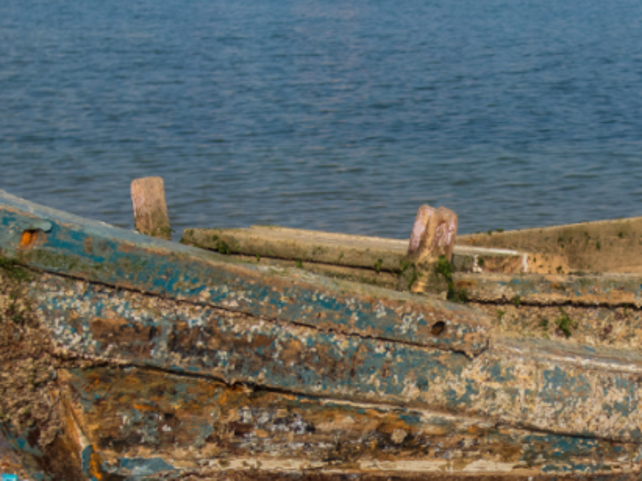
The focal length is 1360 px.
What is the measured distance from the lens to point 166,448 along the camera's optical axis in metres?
4.92

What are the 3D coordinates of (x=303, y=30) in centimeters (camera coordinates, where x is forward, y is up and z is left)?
(4344, 665, 52)

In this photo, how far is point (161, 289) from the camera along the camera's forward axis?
470cm

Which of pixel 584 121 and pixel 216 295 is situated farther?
pixel 584 121

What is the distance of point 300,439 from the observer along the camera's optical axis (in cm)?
490

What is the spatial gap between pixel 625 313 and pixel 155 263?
1.90 meters

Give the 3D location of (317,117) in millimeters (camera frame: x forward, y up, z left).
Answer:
(23860, 2133, 42)

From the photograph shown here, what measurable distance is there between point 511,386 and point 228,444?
1022 mm

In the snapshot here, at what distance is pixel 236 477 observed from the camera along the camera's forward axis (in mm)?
4971

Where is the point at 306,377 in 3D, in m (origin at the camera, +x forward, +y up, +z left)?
(4.79, -0.47, 0.04)

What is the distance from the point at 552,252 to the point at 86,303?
144 inches

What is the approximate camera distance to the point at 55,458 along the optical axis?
5.06 meters

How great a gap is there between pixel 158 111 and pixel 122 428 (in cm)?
2022

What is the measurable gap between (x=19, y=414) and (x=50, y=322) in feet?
1.35

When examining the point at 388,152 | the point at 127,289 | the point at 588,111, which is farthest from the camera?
the point at 588,111

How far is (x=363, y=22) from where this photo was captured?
46.6 meters

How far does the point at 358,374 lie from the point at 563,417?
0.78 meters

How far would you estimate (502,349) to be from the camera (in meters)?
4.86

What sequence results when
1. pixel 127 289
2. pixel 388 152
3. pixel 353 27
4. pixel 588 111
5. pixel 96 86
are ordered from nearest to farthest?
1. pixel 127 289
2. pixel 388 152
3. pixel 588 111
4. pixel 96 86
5. pixel 353 27

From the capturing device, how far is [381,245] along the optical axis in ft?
19.8

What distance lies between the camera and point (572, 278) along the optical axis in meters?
5.28

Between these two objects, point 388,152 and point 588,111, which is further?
point 588,111

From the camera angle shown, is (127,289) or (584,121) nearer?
(127,289)
